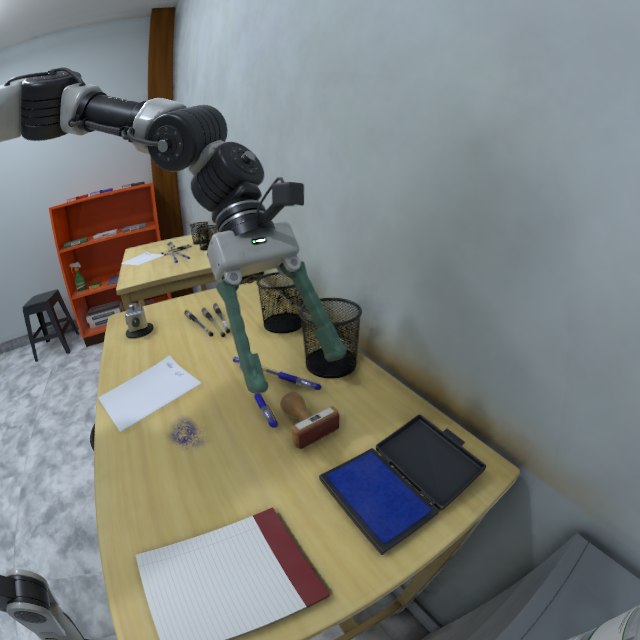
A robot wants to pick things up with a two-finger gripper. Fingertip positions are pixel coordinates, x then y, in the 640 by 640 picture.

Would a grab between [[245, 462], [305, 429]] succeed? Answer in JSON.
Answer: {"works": false, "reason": "finger_hits_object"}

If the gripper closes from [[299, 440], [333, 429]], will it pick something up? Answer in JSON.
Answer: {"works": false, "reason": "too_narrow"}

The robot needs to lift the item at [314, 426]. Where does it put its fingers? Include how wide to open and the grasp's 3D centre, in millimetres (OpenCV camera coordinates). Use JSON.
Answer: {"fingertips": [[286, 446], [345, 423]], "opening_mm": 78, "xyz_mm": [-4, 137, 359]}

